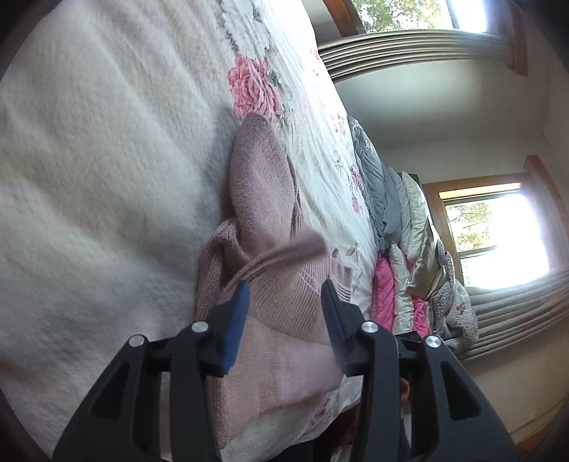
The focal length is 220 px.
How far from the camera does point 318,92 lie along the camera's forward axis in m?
0.582

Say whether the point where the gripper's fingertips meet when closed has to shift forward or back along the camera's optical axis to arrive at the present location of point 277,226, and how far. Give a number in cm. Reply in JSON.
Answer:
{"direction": "forward", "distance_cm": 7.5}

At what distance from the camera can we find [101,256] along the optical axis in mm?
78

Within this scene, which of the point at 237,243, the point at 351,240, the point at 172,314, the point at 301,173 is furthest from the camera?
the point at 351,240

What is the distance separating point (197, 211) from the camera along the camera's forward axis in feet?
0.479

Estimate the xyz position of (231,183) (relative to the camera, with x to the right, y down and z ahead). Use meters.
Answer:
(-0.045, -0.042, 0.174)

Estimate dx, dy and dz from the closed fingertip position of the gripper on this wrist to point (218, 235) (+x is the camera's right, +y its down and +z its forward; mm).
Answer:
(-46, -33, 15)

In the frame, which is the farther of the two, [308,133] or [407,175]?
[407,175]

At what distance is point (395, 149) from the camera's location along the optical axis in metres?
2.054

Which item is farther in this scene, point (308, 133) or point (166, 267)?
point (308, 133)

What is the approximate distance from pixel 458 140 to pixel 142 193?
270.8 cm

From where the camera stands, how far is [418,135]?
184.4 cm

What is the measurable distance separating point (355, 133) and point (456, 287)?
108.7 centimetres

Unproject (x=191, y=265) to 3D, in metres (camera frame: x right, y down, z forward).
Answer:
(-0.064, 0.021, 0.136)

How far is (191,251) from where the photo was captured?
0.138m

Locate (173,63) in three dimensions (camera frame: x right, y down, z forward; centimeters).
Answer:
(-8.6, -13.1, 11.2)

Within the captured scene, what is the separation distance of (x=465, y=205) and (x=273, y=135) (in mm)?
2144

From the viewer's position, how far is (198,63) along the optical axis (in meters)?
0.137

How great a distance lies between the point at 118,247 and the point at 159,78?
4.57 inches

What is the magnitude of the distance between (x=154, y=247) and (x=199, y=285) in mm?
43

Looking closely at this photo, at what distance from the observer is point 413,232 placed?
3.604 ft

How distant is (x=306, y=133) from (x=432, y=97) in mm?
1953

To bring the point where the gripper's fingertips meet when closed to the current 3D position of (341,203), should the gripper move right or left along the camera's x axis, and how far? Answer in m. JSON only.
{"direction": "right", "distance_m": 0.159}

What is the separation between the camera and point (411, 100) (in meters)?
1.497

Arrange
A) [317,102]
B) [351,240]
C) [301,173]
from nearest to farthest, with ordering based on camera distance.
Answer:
[301,173] < [317,102] < [351,240]

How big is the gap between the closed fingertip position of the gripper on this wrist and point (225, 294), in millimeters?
43

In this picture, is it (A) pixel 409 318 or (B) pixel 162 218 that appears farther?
(A) pixel 409 318
